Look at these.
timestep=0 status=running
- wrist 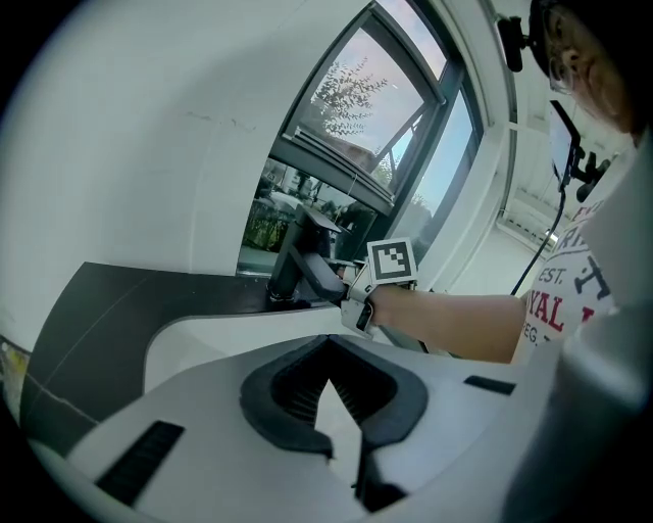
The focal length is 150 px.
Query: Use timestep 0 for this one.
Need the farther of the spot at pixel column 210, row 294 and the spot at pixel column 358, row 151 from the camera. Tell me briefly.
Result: The spot at pixel column 358, row 151 is the farther one.
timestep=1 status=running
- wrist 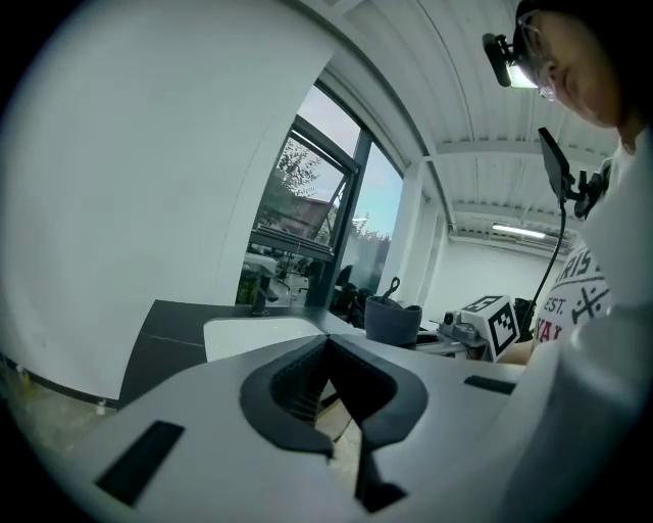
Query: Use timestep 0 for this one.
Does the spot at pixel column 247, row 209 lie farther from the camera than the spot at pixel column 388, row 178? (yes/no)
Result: no
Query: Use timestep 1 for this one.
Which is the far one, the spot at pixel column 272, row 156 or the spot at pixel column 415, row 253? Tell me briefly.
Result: The spot at pixel column 415, row 253 lies farther out.
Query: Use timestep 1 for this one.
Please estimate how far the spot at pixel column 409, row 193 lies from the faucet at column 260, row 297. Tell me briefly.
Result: Around 207.6 cm, point to point.
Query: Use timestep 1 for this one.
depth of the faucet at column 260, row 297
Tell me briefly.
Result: The depth is 60.8 cm.
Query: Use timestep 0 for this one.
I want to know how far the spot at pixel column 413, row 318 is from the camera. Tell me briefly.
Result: Close to 19.9 cm.
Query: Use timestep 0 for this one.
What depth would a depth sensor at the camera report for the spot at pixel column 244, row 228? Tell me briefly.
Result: 28.0 cm, roughly.
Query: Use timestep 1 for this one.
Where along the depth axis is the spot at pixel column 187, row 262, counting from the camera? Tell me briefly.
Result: Somewhere near 47.1 cm.
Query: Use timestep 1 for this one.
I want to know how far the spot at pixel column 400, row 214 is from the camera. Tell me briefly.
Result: I'd say 185.0 cm.
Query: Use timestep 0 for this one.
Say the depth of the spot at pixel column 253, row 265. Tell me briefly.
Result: Looks like 81.6 cm.
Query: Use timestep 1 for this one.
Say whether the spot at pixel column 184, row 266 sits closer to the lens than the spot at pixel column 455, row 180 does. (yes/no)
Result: yes
